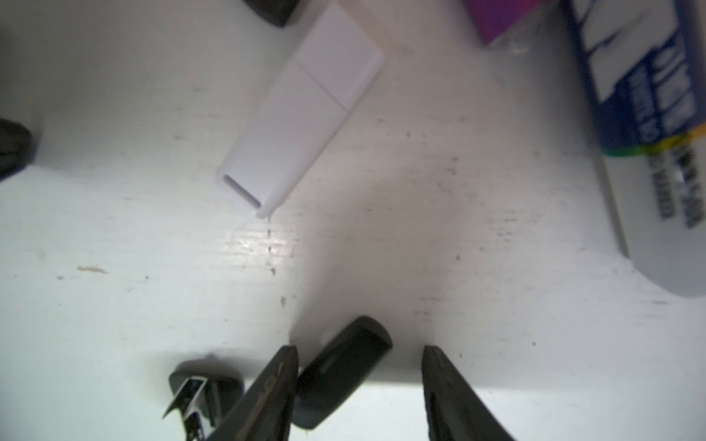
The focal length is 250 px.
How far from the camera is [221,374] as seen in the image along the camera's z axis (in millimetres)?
107

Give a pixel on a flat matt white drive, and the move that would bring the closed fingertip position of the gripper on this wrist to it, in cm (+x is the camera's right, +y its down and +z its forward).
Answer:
[301, 110], offset (-1.4, -7.8, -2.8)

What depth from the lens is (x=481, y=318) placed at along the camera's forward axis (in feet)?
0.33

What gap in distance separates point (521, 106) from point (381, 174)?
4.5cm

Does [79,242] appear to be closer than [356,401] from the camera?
Yes

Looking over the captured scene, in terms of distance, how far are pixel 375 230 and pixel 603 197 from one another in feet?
0.25

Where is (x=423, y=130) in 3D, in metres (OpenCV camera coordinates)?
(0.022, -0.026, 0.077)

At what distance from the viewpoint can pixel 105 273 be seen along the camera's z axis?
0.09 m

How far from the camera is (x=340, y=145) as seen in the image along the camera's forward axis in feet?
0.26

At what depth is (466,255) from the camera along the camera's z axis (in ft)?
0.30

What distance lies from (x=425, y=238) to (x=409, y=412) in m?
0.08

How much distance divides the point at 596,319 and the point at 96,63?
19.0 centimetres

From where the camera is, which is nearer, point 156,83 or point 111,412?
point 156,83

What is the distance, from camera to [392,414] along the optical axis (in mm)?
114

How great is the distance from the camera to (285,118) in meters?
0.07

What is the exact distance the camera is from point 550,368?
0.343ft

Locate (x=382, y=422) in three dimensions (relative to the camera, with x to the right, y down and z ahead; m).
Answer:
(0.014, 0.088, 0.115)
